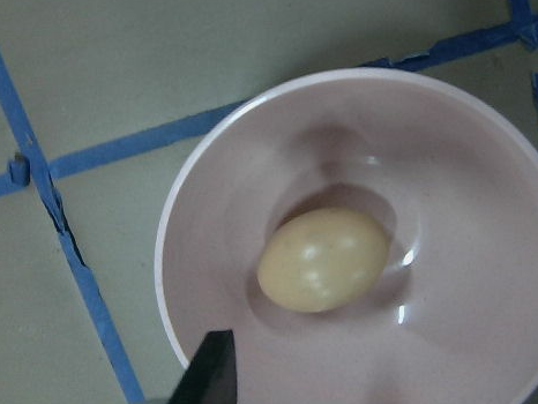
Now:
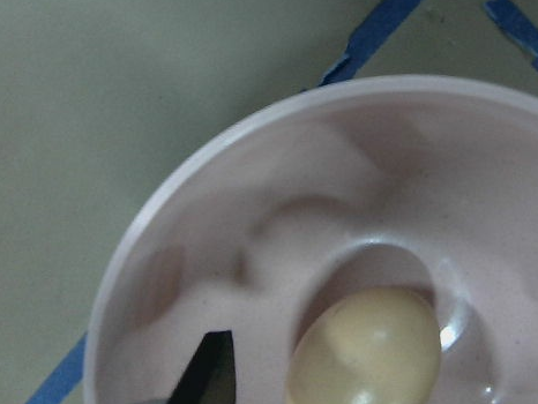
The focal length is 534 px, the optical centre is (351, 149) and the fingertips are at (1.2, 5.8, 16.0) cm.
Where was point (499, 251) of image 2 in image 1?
[449, 235]
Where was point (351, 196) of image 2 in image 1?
[377, 146]
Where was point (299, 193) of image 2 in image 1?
[347, 125]
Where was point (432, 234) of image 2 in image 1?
[411, 201]
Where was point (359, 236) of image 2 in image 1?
[366, 174]
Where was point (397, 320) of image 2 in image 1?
[364, 239]
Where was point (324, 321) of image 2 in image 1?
[315, 214]
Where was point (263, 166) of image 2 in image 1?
[339, 99]
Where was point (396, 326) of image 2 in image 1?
[362, 242]
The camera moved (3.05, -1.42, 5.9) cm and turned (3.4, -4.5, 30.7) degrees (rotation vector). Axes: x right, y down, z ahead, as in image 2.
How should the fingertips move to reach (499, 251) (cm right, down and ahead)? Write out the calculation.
Same point in image 1: (449, 235)
Lens distortion: small
Without the rotation = (449, 235) rotated by (-3.4, 4.5, -30.7) degrees = (532, 193)
Shift in y = 193 − 251 = -58 px
Pixels from centre = 193 − 149 = 44 px
Depth = (focal length × move down − pixels from centre × move ahead) ÷ shift = (534 × (-1.42) − 44 × 5.9) ÷ (-58) = (-758.28 − 259.6) ÷ (-58) = -1017.88 ÷ (-58) = 17.5 cm
Right of the camera = (x − centre x) × depth ÷ focal length = (499 − 351) × 17.5 ÷ 534 = 4.9 cm
Down from the camera = (y − centre y) × depth ÷ focal length = (251 − 149) × 17.5 ÷ 534 = 3.3 cm
Offset = (right, down, depth) − fingertips = (4.9, 3.3, 17.5) − (1.2, 5.8, 16.0) = (3.7, -2.5, 1.5) cm
Would closing now pinch that exact spot? no
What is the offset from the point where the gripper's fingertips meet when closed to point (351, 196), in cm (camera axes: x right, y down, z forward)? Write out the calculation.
Same point in image 1: (377, 146)
Lens distortion: small
Without the rotation = (377, 146) rotated by (-3.4, 4.5, -30.7) degrees = (420, 152)
Shift in x = 420 − 351 = 69 px
Pixels from centre = 420 − 351 = 69 px
Depth = (focal length × move right − pixels from centre × move ahead) ÷ shift = (534 × 3.05 − 69 × 5.9) ÷ 69 = (1628.7 − 407.1) ÷ 69 = 1221.6 ÷ 69 = 17.7 cm
Right of the camera = (x − centre x) × depth ÷ focal length = (351 − 351) × 17.7 ÷ 534 = 0.0 cm
Down from the camera = (y − centre y) × depth ÷ focal length = (196 − 149) × 17.7 ÷ 534 = 1.6 cm
Offset = (right, down, depth) − fingertips = (0.0, 1.6, 17.7) − (1.2, 5.8, 16.0) = (-1.2, -4.2, 1.7) cm
Would closing now pinch that exact spot? no
